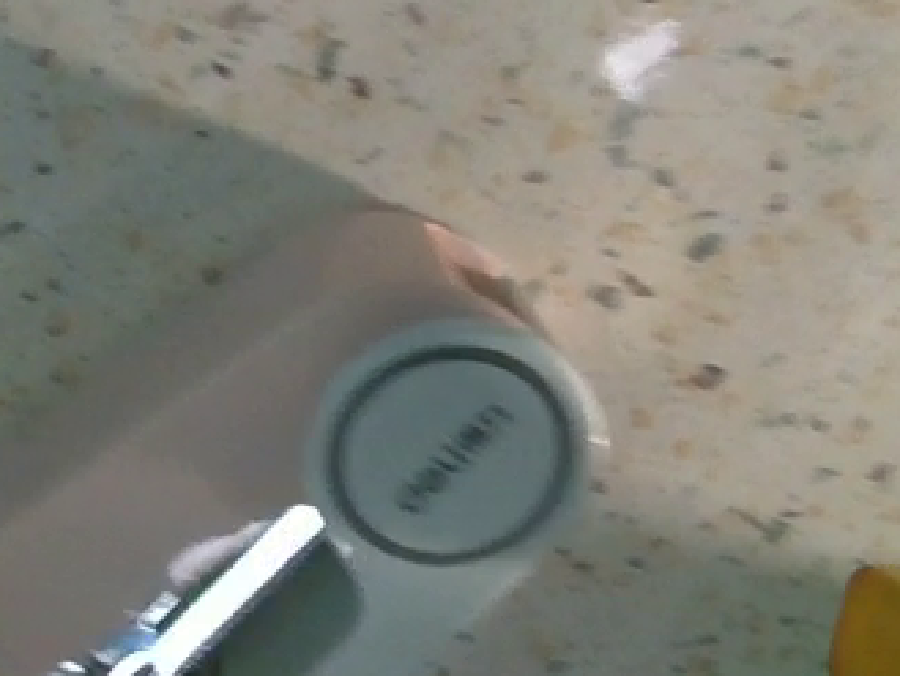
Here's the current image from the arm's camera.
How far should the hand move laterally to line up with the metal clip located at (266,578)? 0.007 meters left to line up with the metal clip located at (266,578).
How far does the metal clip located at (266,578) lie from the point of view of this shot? The camera is 0.100 meters from the metal clip located at (266,578).
